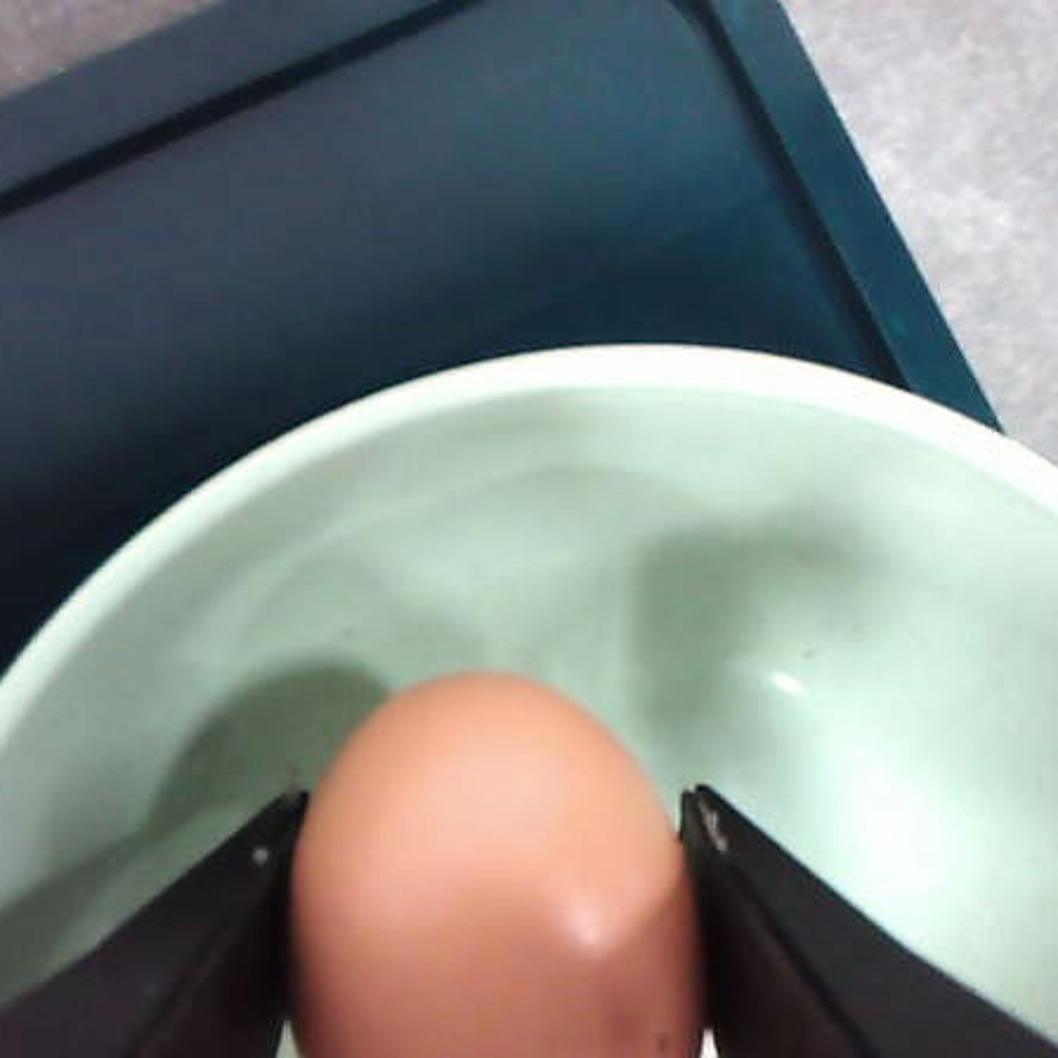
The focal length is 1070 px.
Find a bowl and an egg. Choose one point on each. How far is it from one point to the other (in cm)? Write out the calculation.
Bowl: at (844, 612), depth ≈ 13.1 cm
Egg: at (499, 934), depth ≈ 9.6 cm
Gap in the image plane ≈ 5.0 cm
Depth gap = 13.1 − 9.6 = 3.5 cm
Distance = √(gap in the image plane² + depth gap²) = √(5.0² + 3.5²) = 6.1 cm
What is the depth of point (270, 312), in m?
0.148
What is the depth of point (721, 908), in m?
0.104
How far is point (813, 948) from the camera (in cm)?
8.9
